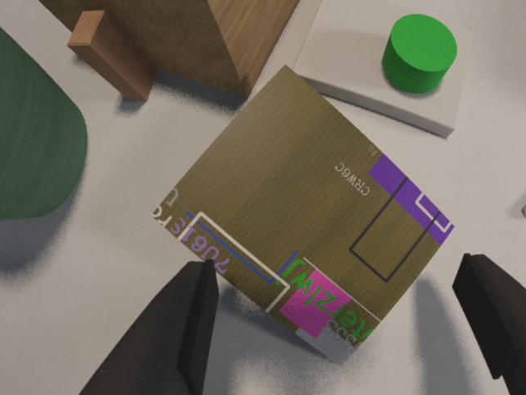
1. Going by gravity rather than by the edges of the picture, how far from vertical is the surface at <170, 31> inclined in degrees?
0 degrees
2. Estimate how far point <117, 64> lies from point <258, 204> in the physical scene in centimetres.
8.4cm
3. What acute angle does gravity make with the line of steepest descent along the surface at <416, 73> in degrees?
0 degrees
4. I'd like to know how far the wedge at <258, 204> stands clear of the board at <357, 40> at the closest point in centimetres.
0.5cm
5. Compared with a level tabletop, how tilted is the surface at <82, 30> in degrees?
0 degrees
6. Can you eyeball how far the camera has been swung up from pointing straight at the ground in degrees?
12 degrees
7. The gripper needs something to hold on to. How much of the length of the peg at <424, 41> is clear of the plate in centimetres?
2.1cm
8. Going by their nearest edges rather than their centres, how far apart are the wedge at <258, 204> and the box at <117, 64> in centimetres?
5.4cm
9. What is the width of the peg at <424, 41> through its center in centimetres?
2.8cm
